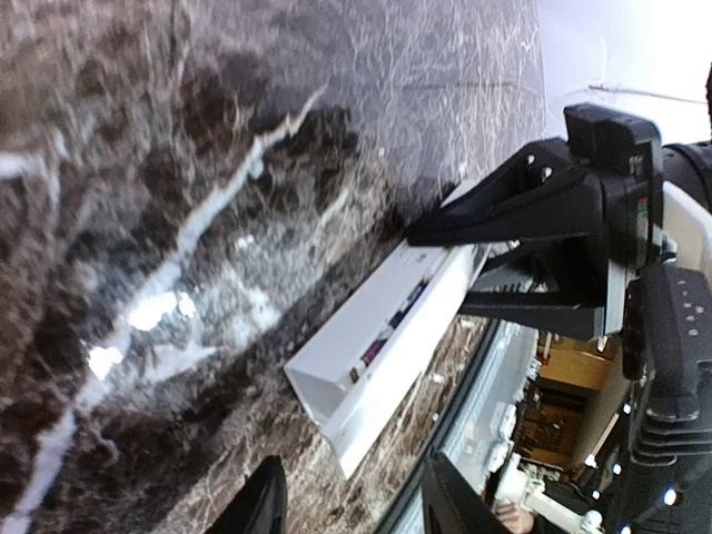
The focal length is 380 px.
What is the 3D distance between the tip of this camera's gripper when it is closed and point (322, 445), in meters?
0.052

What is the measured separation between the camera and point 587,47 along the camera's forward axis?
47.0 centimetres

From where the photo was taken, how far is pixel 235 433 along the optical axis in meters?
0.100

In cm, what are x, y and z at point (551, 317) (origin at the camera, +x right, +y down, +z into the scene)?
(8.6, 2.1, 14.4)

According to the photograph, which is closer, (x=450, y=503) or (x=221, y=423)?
(x=450, y=503)

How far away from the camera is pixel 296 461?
128mm

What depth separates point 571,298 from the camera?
0.468 feet

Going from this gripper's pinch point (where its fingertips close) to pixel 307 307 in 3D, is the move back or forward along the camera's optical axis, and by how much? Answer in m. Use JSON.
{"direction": "forward", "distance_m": 0.027}

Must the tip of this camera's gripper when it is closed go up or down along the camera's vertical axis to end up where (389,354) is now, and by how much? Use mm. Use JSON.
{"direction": "up", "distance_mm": 29}

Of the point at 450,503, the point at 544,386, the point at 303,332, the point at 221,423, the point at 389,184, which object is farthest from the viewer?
the point at 544,386

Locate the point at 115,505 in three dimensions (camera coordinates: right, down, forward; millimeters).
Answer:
(-56, 57, 68)

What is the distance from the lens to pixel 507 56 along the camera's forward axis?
0.292m

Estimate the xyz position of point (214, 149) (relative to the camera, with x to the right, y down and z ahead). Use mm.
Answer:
(-30, -27, 81)

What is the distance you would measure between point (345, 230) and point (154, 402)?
0.265 feet

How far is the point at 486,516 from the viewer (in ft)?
0.197

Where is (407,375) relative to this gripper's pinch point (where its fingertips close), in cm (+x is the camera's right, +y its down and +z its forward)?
(1.8, -1.8, 3.2)

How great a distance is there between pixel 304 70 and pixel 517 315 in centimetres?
12.7

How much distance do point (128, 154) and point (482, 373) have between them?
0.369 meters

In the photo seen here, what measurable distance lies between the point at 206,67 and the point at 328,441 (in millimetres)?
94

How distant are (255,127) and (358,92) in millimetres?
49

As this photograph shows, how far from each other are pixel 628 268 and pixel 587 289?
0.079ft

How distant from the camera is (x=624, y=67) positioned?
1.506 feet

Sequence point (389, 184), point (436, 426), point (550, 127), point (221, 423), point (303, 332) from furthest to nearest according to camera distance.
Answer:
1. point (550, 127)
2. point (436, 426)
3. point (389, 184)
4. point (303, 332)
5. point (221, 423)

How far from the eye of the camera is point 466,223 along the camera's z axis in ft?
0.460

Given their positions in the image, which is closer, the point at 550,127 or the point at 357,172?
the point at 357,172

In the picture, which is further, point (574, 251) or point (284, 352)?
point (574, 251)

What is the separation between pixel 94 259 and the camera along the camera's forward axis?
62 mm
